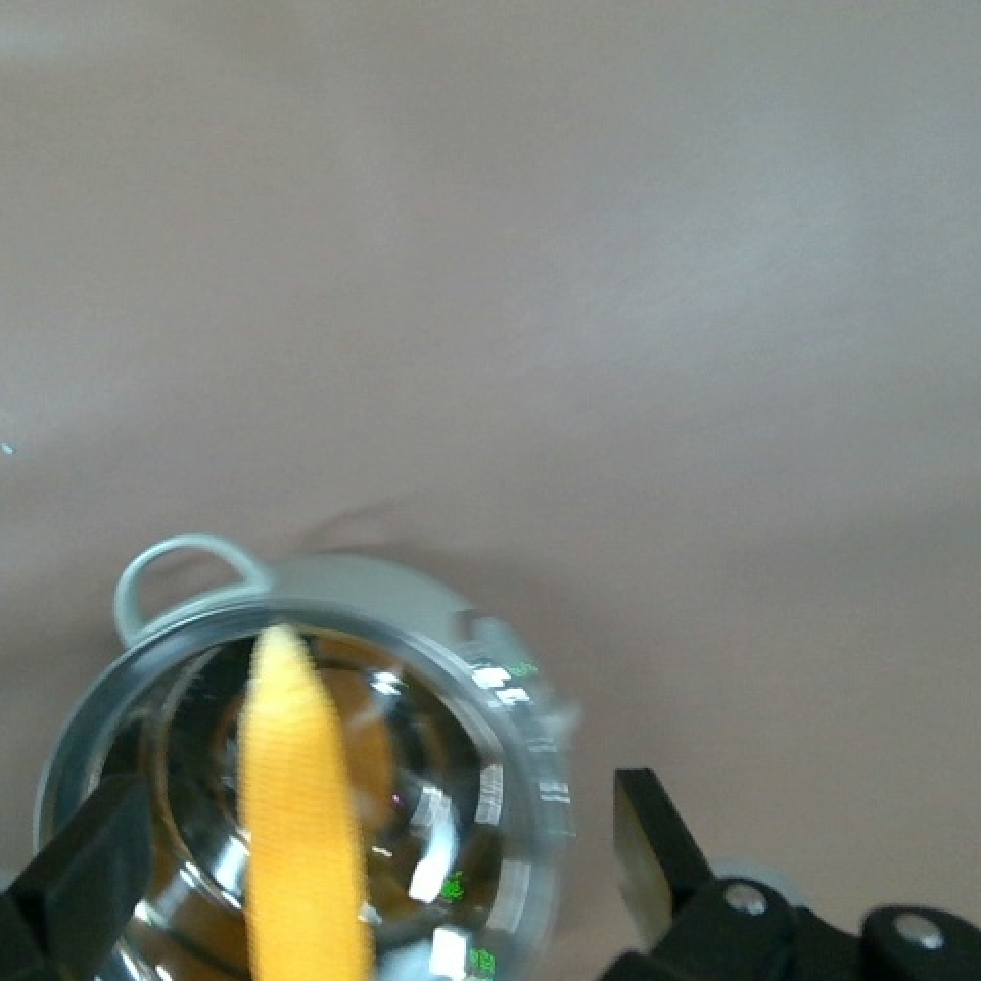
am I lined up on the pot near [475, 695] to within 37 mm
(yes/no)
no
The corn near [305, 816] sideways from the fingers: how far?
40 mm left
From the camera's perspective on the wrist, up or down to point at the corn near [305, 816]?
down
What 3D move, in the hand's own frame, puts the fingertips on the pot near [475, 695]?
28 mm right; 48 mm down; 174 mm forward
